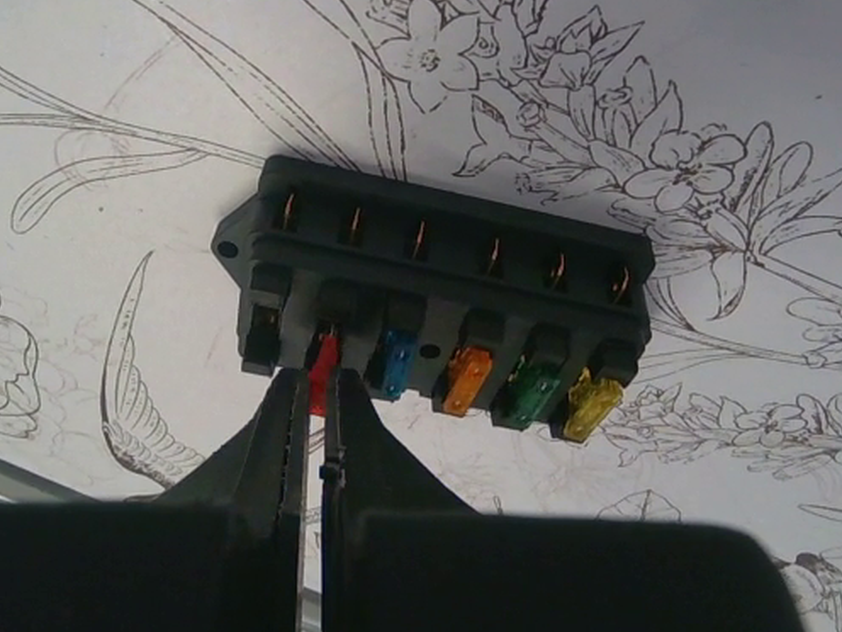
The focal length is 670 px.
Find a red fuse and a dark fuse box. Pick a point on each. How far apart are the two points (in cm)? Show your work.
Red fuse: at (328, 355), depth ≈ 15.3 cm
Dark fuse box: at (464, 301), depth ≈ 14.6 cm
Offset in the image plane ≈ 3.2 cm
Depth offset = 15.3 - 14.6 = 0.7 cm
Total distance = sqrt(offset in the image plane^2 + depth offset^2) = sqrt(3.2^2 + 0.7^2) = 3.3 cm
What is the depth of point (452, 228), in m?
0.154
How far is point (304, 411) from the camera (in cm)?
11.4
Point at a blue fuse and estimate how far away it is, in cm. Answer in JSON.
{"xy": [399, 344], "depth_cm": 14.7}
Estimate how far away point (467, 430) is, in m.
0.222
